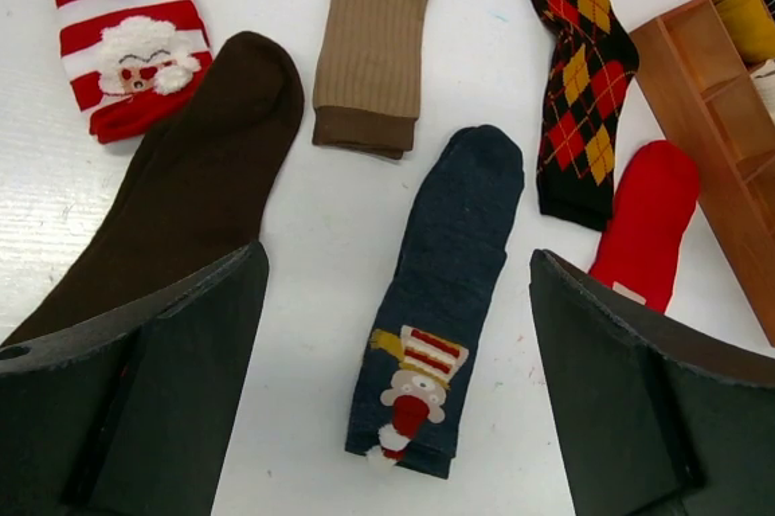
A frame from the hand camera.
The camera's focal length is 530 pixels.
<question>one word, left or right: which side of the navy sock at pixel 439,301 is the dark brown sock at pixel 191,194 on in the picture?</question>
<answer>Left</answer>
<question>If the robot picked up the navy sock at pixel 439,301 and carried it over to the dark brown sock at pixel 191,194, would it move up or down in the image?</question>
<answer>Up</answer>
